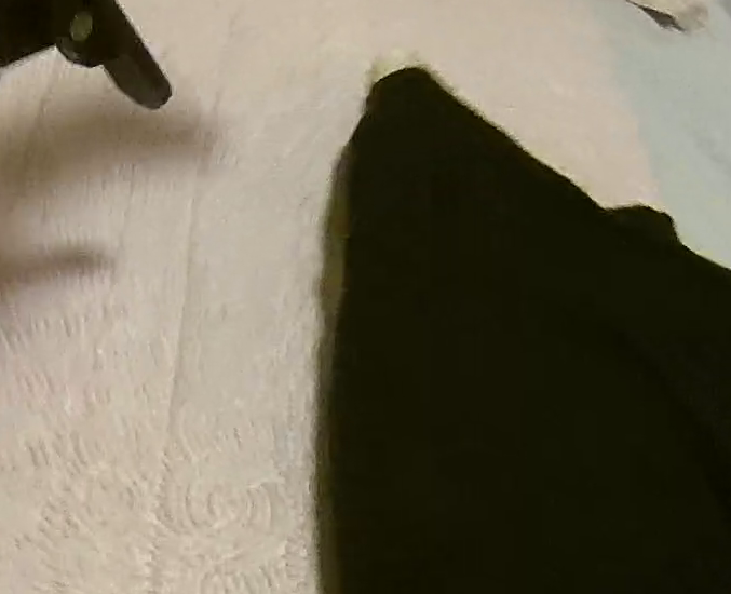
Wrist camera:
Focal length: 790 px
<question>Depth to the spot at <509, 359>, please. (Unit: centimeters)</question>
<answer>approx. 26.9cm</answer>
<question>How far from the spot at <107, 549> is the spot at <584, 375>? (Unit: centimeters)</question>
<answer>approx. 17.6cm</answer>
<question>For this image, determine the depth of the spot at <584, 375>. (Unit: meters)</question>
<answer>approx. 0.280m</answer>
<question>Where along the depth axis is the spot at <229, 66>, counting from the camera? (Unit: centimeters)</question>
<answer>approx. 32.0cm</answer>
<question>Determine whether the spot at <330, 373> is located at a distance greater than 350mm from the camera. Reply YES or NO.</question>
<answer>NO</answer>
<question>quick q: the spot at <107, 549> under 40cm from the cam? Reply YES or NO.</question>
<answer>YES</answer>
